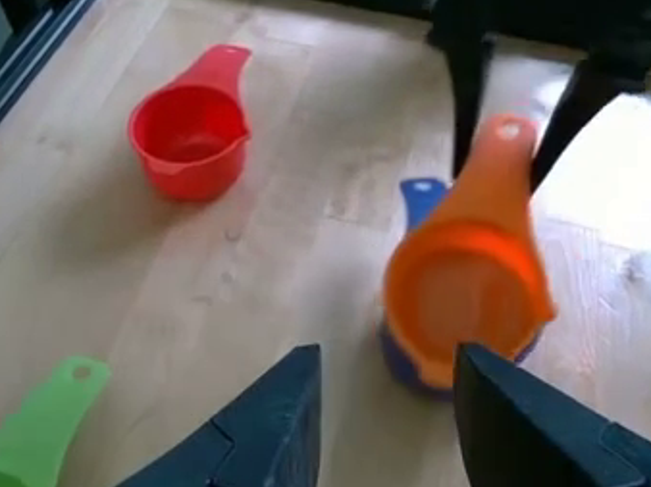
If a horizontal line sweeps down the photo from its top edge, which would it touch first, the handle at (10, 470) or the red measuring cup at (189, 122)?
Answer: the red measuring cup
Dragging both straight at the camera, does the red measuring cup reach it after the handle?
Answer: yes
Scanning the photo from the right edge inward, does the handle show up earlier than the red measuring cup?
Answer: no
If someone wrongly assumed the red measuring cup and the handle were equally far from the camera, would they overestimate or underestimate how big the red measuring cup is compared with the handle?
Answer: underestimate
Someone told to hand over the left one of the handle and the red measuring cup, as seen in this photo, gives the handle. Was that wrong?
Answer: no
